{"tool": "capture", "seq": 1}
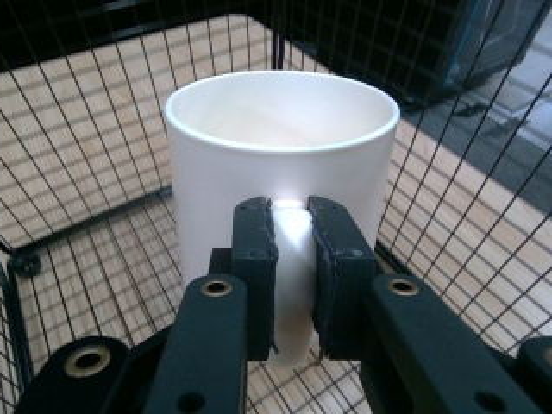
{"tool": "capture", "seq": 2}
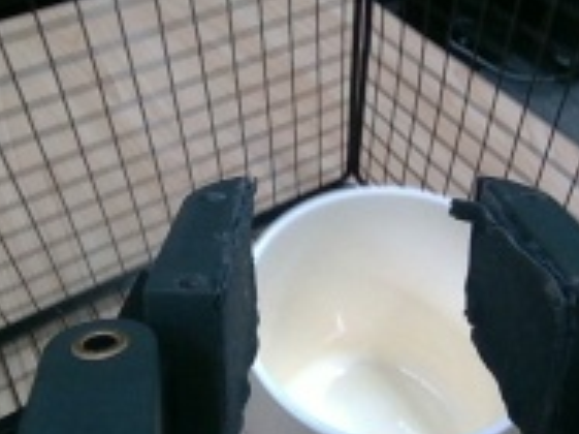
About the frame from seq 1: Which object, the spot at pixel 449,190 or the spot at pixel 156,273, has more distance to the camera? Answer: the spot at pixel 449,190
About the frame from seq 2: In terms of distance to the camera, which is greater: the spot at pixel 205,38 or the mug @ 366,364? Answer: the spot at pixel 205,38
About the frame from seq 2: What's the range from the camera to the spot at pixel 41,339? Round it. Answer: 11 inches
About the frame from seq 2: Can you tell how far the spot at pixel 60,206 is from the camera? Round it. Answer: 13 inches
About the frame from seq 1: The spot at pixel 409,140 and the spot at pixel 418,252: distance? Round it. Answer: 4 inches
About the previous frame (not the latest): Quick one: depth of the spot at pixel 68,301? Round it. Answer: 8 inches
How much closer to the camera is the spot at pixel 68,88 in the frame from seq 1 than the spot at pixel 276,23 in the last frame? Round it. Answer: 3 inches
